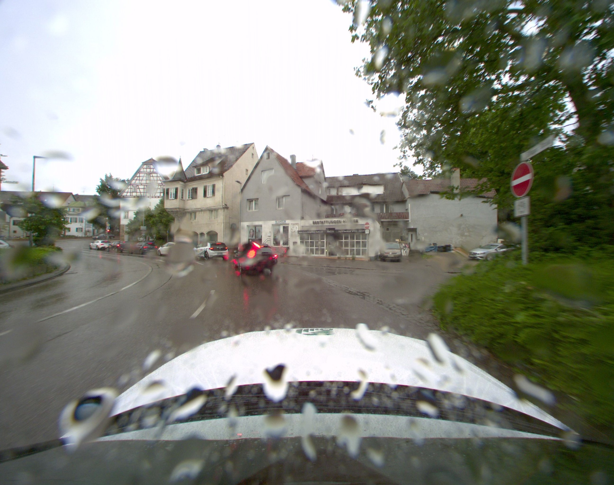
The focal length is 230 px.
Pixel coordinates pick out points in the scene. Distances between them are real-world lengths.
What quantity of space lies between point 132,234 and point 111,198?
33.7m

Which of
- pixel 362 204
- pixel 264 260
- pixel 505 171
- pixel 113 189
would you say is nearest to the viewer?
pixel 505 171

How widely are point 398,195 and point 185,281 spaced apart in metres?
27.2

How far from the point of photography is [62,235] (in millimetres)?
15865

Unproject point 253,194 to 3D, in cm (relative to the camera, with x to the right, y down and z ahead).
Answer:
(-637, -505, 2535)

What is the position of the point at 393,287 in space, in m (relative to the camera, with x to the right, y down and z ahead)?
(2.95, 1.64, 8.27)

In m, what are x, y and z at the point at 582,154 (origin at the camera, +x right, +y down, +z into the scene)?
(4.77, -1.50, 4.03)

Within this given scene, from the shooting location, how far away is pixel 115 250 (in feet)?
101

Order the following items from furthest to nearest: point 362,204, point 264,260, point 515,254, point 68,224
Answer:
point 362,204
point 68,224
point 264,260
point 515,254

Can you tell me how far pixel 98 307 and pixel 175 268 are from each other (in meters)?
8.57

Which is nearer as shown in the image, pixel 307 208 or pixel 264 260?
pixel 264 260

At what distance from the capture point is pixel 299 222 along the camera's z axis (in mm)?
22932

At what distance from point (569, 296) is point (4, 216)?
25.8 m

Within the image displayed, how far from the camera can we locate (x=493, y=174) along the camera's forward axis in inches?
239

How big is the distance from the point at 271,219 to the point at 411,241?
17.9 meters

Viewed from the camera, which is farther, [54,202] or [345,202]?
[345,202]

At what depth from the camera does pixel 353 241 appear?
69.1 feet

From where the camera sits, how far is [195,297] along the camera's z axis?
6541 millimetres

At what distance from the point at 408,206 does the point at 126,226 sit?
194 ft

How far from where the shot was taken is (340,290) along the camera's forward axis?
297 inches

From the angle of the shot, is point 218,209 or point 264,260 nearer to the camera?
point 264,260

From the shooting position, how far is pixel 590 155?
3.82m

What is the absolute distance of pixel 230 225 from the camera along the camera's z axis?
92.4 feet
